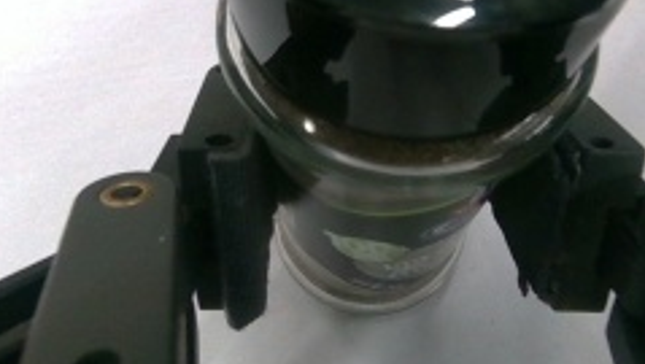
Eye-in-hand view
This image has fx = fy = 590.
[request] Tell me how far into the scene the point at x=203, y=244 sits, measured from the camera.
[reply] 63 millimetres.
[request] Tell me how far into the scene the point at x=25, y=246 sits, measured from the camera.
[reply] 135 millimetres.
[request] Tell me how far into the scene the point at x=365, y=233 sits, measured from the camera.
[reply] 69 millimetres.
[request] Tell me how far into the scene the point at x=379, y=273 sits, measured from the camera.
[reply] 88 millimetres.
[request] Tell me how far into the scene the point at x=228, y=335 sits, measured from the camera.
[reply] 126 millimetres.
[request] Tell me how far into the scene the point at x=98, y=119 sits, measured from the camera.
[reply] 147 millimetres.
